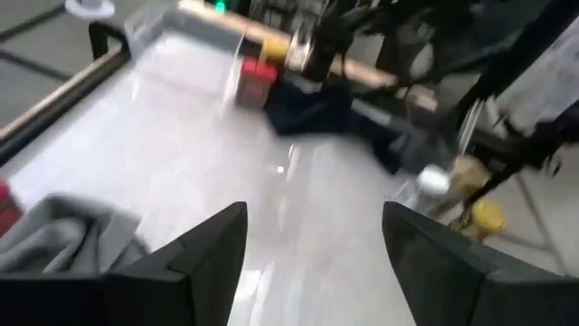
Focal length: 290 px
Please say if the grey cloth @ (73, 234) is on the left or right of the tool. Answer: left
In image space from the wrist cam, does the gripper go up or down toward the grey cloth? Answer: down
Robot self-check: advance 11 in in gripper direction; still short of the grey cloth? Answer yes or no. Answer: no
